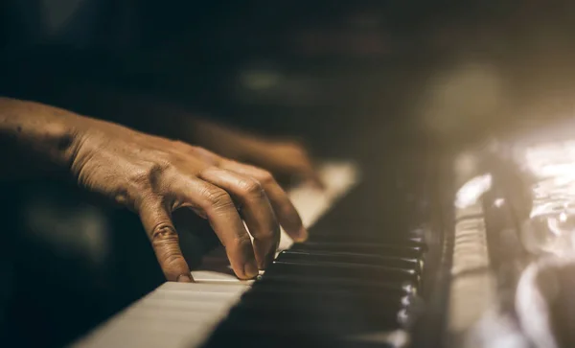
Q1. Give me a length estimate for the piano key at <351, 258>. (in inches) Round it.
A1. 3 inches

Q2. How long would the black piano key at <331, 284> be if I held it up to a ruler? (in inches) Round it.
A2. 4 inches

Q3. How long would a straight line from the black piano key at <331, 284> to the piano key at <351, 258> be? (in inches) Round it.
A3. 2 inches

